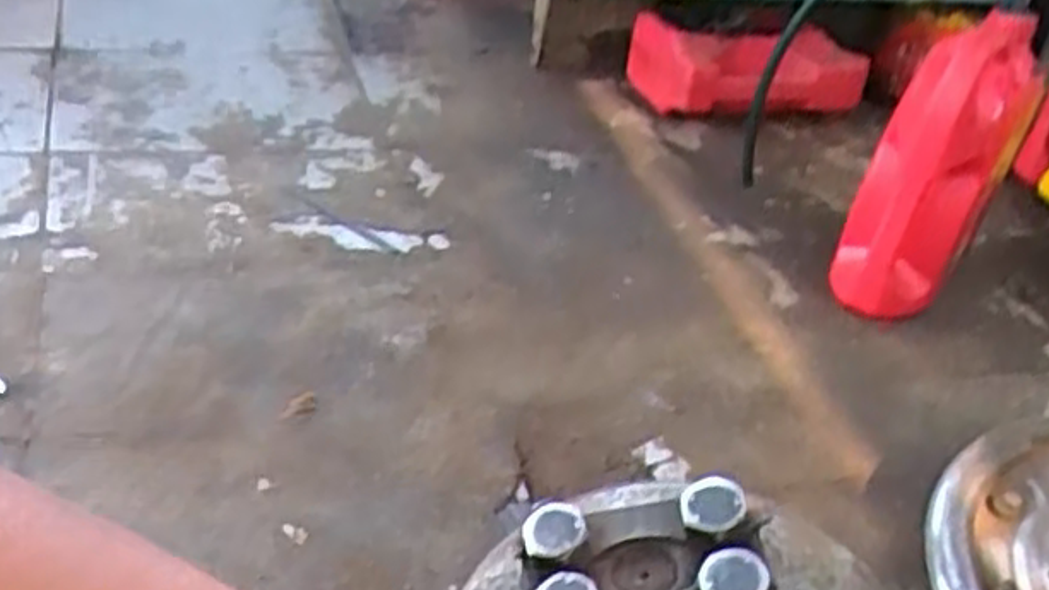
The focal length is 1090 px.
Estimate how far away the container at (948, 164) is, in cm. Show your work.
Endpoints: (1012, 11), (859, 315)
True size ≈ 31.8 cm
Size in the image = √((1012 - 859)² + (315 - 11)²) = 340 px
Distance from the camera = focal length × true size / size in the image = 1090 × 31.8 / 340 = 101.9 cm
